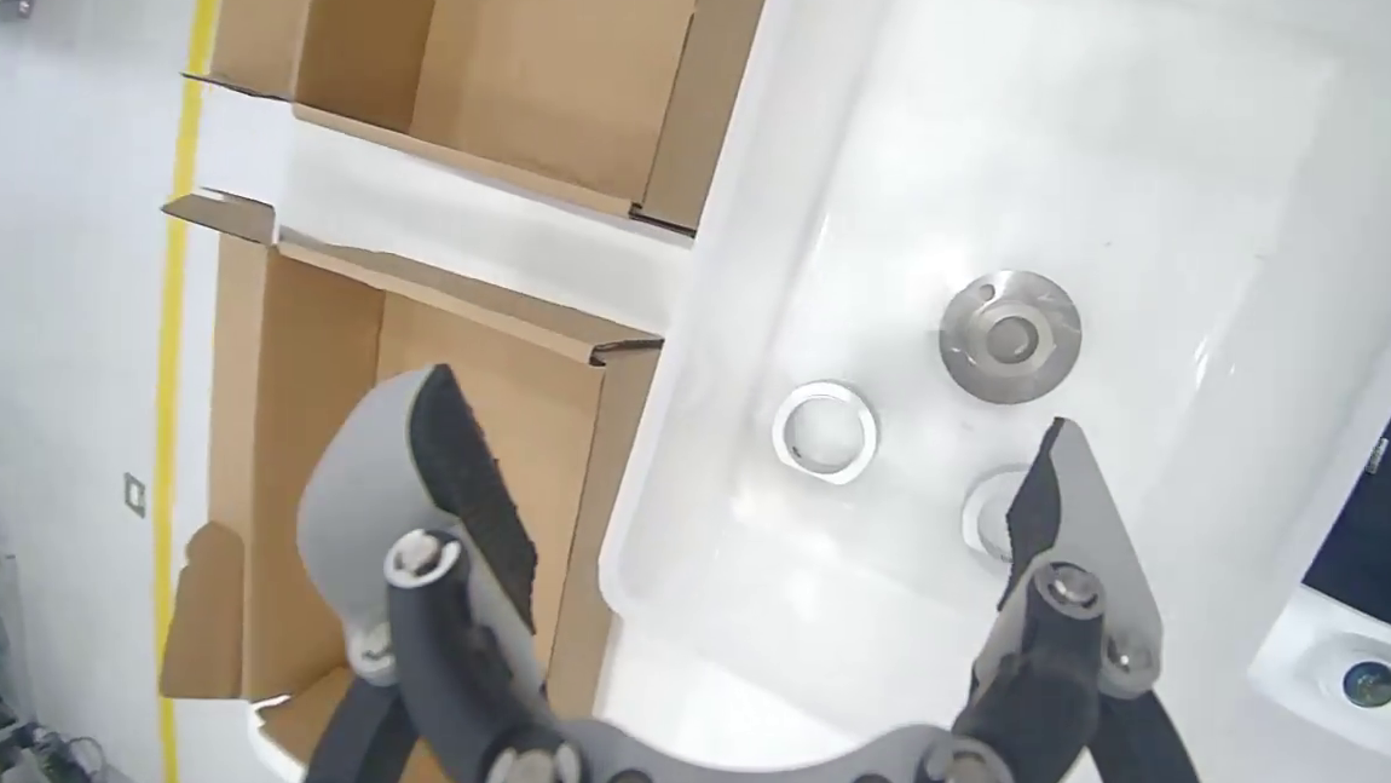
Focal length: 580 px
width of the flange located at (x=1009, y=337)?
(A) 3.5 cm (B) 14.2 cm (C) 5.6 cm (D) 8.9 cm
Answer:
(C) 5.6 cm
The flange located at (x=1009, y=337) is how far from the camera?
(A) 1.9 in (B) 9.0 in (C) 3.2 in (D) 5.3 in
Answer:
(B) 9.0 in
